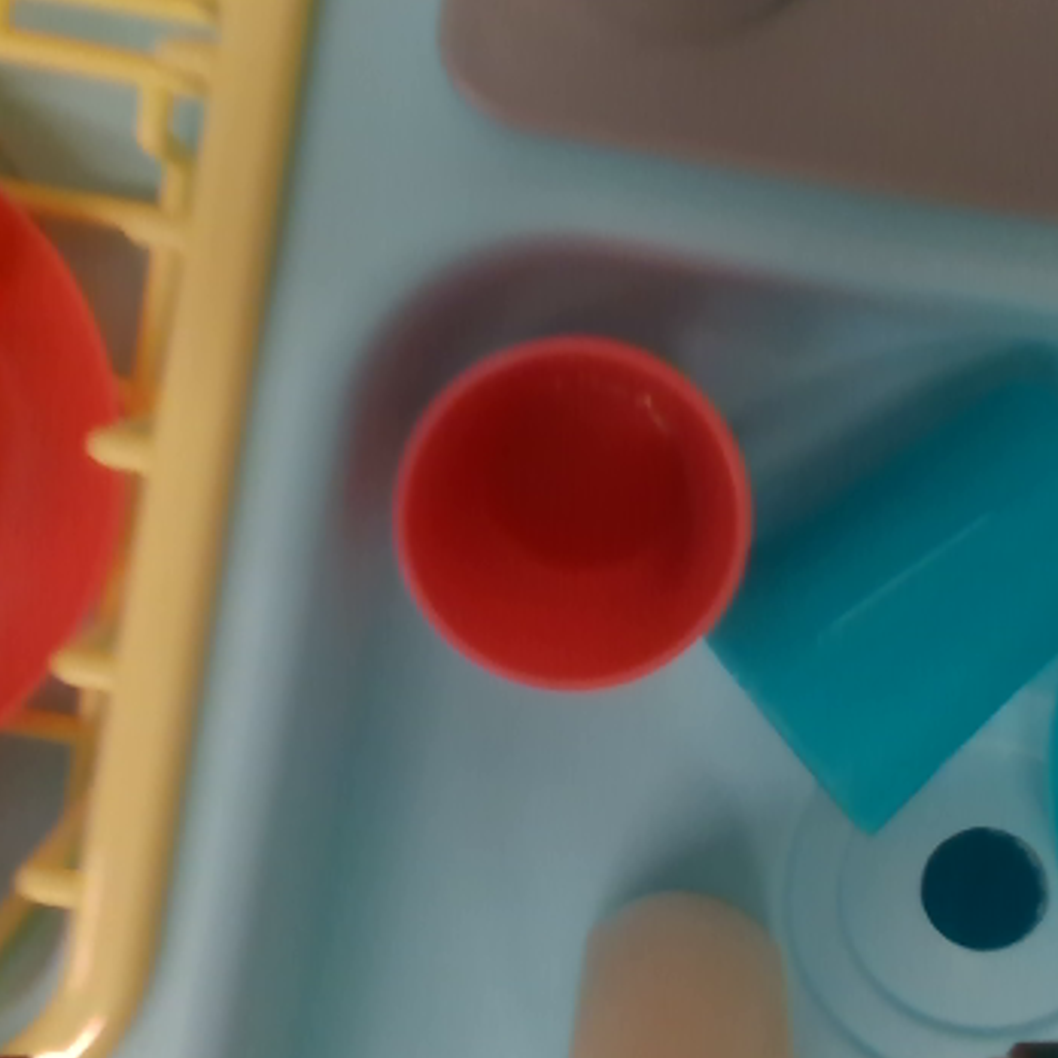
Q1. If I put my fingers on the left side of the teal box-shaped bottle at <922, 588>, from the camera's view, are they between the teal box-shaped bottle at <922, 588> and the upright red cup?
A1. yes

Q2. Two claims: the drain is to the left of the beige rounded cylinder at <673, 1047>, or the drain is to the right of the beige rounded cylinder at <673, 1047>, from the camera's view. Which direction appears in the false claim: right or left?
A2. left

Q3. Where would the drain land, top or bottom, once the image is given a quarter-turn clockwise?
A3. bottom

